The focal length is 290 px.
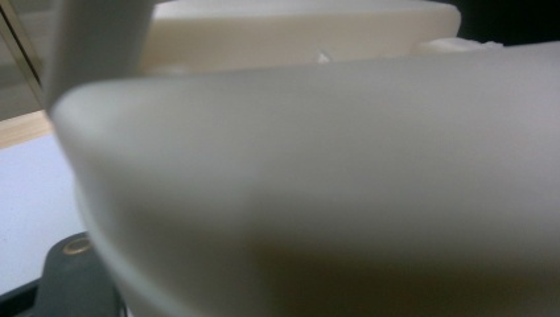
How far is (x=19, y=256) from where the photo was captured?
138mm

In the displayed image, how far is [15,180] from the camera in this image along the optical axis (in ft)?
0.592

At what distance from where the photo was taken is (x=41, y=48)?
1.026m

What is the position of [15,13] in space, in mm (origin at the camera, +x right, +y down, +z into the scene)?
(-874, -478, 943)

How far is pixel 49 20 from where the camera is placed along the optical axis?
101.2 centimetres

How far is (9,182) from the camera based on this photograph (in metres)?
0.178

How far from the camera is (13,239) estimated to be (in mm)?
146

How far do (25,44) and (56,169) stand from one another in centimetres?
116.3

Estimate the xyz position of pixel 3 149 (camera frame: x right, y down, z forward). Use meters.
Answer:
(-0.198, -0.006, 0.204)

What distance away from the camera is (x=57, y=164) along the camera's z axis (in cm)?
19.4

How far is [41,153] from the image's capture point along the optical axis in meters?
0.202

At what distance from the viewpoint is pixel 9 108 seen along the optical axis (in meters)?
1.026

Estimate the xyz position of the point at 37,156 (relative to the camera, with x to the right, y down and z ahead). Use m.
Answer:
(-0.171, -0.002, 0.200)

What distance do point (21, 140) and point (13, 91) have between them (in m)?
1.068
